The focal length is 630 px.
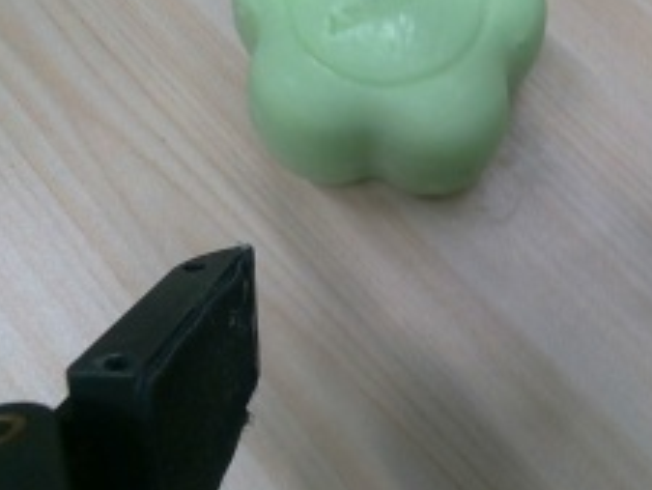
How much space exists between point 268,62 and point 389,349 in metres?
0.065

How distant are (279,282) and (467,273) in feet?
0.139

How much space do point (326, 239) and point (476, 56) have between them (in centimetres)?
5.3

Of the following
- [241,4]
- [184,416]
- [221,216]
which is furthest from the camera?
[221,216]

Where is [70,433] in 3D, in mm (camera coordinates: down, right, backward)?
(19, -26, -69)

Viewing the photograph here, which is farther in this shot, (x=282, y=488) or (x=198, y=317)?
(x=282, y=488)

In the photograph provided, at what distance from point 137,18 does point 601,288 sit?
0.427ft

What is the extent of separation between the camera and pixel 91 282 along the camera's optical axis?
0.484ft

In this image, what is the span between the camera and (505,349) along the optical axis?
5.33 inches

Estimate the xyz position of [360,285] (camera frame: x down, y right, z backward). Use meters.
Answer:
(0.009, 0.008, -0.142)

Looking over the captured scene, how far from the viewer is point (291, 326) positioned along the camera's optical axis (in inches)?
5.55

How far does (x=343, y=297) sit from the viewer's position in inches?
5.57

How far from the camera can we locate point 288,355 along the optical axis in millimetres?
140

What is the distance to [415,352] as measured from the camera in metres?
0.137

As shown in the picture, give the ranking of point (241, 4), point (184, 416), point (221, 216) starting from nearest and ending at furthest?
point (184, 416)
point (241, 4)
point (221, 216)

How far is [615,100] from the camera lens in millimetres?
147

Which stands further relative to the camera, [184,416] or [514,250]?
[514,250]

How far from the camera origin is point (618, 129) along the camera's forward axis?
5.72 inches

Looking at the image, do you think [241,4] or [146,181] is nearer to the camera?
[241,4]

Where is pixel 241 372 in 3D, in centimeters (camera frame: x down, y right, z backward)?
(1.8, -1.2, -9.2)

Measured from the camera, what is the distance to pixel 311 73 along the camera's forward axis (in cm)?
11.7

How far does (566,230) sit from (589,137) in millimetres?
25
